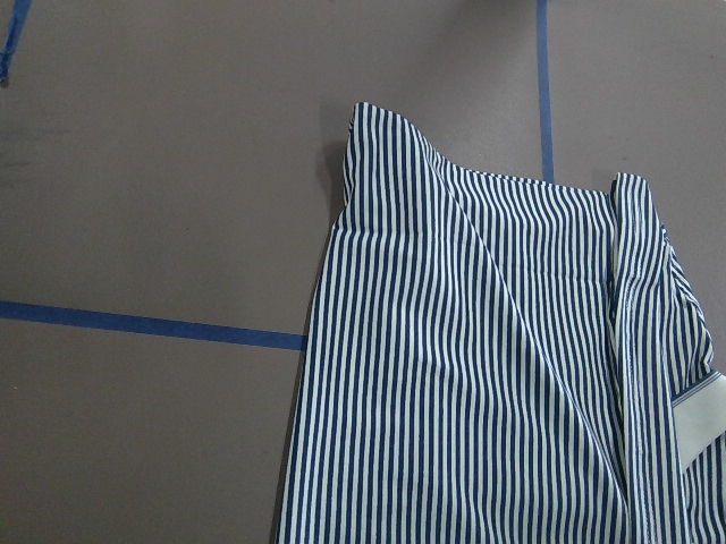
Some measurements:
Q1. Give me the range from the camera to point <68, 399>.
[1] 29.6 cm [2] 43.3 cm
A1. 1

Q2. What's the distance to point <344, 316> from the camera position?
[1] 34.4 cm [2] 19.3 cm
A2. 1

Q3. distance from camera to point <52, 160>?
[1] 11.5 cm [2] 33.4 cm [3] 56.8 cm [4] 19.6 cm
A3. 2

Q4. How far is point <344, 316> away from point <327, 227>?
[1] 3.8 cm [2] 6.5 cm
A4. 2

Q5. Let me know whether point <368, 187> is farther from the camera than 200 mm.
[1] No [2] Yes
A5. 2

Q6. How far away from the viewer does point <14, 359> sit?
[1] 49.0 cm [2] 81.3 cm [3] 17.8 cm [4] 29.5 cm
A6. 4

